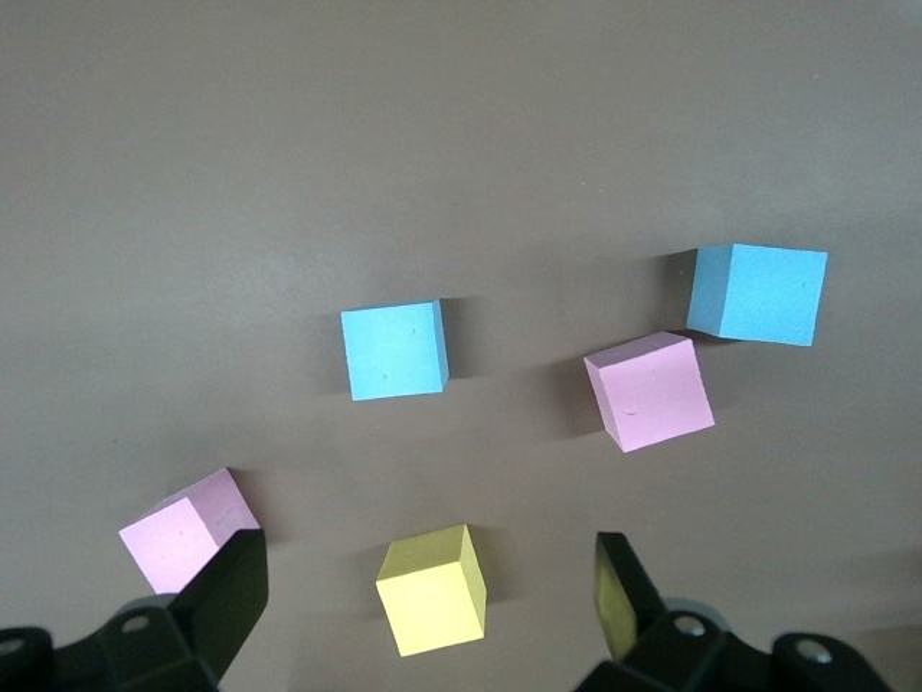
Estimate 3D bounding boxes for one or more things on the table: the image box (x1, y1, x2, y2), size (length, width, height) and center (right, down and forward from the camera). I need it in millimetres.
blue cube: [687, 244, 828, 346]; [64, 59, 61]; [195, -36, 377] mm
yellow cube: [376, 525, 487, 656]; [68, 65, 61]; [-17, 177, 416] mm

